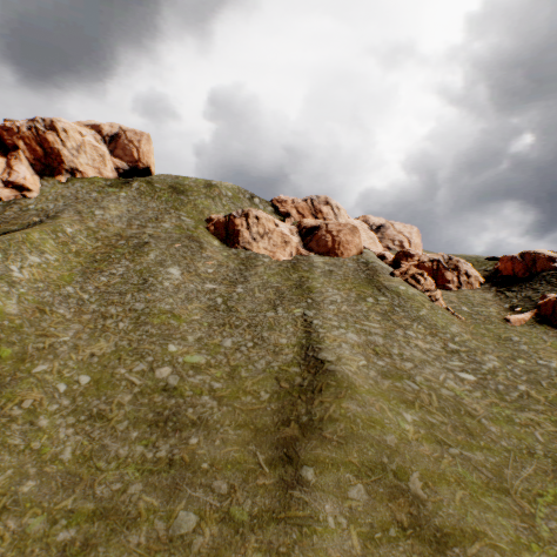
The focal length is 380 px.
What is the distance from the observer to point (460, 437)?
23.7 metres

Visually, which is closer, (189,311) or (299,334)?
(299,334)

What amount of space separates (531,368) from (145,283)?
38.7 metres

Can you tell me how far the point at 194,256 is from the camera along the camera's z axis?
50.6 m

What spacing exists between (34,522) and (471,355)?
112 feet

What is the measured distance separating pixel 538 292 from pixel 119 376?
49.5 metres

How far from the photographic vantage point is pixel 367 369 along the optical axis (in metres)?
29.3

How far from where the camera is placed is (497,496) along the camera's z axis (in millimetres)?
19570

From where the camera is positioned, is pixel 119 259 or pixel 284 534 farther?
pixel 119 259

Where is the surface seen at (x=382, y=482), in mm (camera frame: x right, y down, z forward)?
(5621, 11024, 19940)

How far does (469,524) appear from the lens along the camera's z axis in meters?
17.8

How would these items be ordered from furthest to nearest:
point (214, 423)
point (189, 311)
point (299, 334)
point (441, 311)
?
point (441, 311)
point (189, 311)
point (299, 334)
point (214, 423)

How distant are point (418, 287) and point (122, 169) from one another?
60478 millimetres

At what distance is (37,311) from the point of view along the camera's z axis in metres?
34.1

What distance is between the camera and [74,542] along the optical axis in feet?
57.3

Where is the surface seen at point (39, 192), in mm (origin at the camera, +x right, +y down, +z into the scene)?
(-39107, -14041, 62794)

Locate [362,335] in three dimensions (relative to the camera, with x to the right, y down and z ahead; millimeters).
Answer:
(7852, 5360, 34761)

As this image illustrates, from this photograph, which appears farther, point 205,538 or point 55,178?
point 55,178

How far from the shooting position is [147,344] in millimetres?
32622

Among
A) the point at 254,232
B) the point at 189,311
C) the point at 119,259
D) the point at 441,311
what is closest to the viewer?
the point at 189,311

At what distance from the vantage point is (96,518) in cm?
1855

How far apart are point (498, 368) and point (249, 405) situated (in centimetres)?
2228

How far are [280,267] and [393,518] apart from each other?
35416 mm
